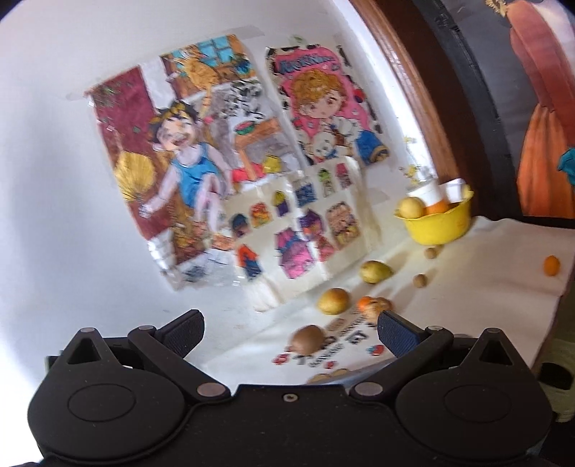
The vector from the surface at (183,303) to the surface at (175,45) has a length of 60.4 cm.
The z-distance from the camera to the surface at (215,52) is 49.2 cm.
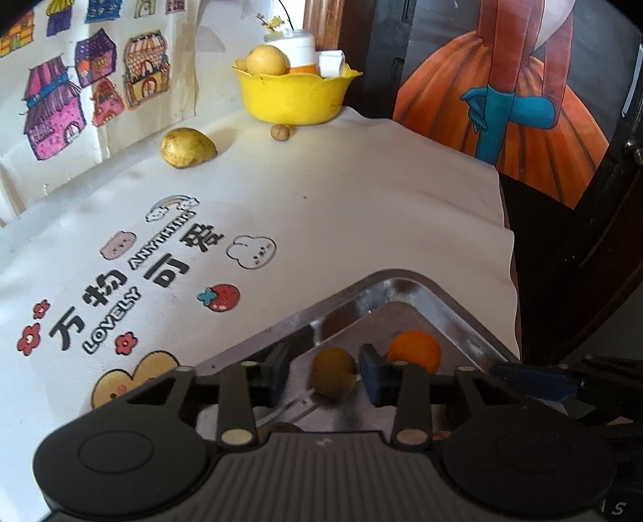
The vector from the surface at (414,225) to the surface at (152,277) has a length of 25.3 cm.
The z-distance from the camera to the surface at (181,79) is 32.9 cm.
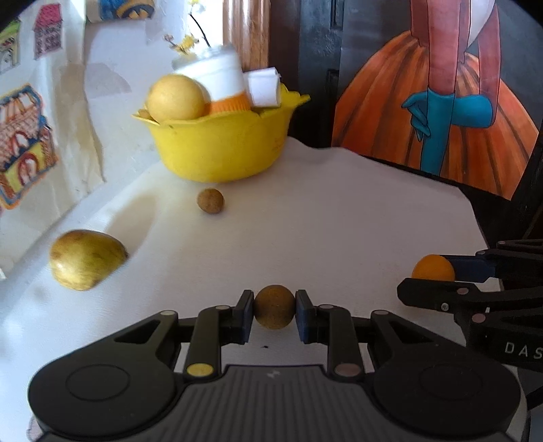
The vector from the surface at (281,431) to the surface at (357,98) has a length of 62.6 cm.
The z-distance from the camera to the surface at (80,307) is 16.4 cm.
